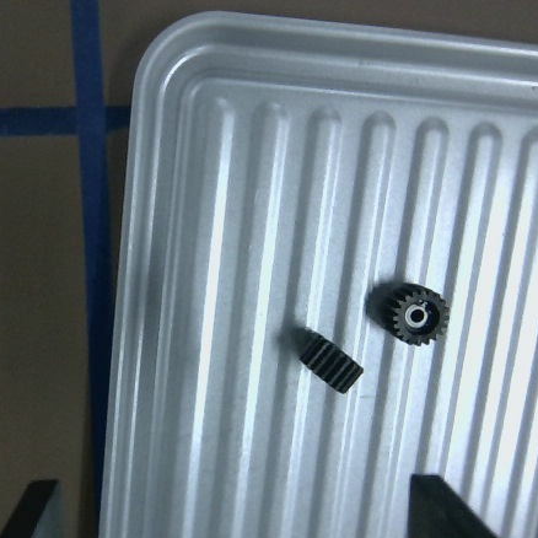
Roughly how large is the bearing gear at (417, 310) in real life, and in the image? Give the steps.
Physical span ≈ 2.1 cm
Edges: (403, 339), (428, 288)
Apparent span = √((428 - 403)² + (339 - 288)²) = 57 px
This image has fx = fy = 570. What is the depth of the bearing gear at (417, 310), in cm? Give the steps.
Distance from the camera = focal length × physical span / apparent span = 570 × 2.1 / 57 = 21.0 cm
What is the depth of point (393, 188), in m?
0.213
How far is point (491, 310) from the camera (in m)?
0.222
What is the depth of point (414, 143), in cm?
21.1
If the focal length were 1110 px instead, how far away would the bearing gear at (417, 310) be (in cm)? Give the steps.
Distance from the camera = focal length × physical span / apparent span = 1110 × 2.1 / 57 = 40.9 cm
